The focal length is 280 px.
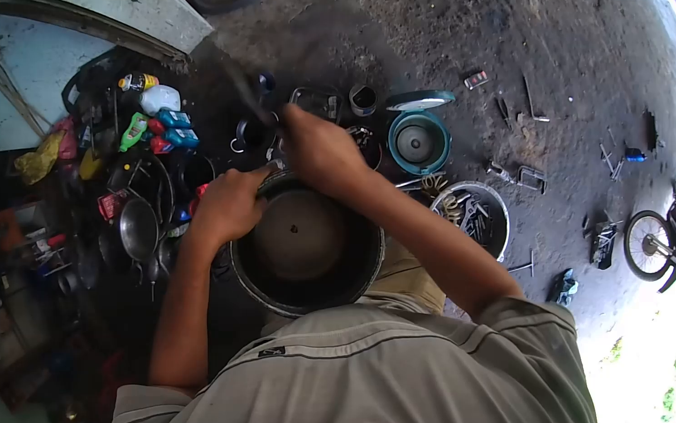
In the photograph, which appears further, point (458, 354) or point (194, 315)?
point (194, 315)

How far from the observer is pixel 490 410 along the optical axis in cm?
15.0

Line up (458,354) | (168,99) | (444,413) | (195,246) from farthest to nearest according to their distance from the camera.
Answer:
(168,99)
(195,246)
(458,354)
(444,413)

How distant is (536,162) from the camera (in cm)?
124.6

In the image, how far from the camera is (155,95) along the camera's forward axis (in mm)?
1113

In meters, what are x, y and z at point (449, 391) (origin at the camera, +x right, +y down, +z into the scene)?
(0.093, 0.141, 0.176)

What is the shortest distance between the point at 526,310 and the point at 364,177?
0.870ft

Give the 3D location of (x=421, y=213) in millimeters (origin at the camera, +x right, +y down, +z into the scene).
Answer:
(105, 2, 339)

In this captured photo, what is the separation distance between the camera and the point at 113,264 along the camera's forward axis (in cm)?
142.5

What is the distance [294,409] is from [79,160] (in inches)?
81.75

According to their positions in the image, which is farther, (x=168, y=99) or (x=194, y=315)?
(x=168, y=99)

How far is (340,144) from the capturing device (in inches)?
13.33

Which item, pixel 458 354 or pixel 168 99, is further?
pixel 168 99

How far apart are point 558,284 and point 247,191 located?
1854 millimetres

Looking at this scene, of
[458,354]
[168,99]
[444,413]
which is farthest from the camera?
[168,99]

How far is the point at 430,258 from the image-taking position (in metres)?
0.345

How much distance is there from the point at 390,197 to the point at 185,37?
1.470m

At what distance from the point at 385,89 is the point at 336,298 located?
111.4cm

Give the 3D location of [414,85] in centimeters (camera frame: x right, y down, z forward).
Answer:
(38.1, -62.5, 124.5)

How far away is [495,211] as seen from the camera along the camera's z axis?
4.116 ft

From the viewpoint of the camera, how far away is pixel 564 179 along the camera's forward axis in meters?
1.220

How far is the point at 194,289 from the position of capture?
1.029 ft

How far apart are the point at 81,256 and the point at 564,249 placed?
3307 mm
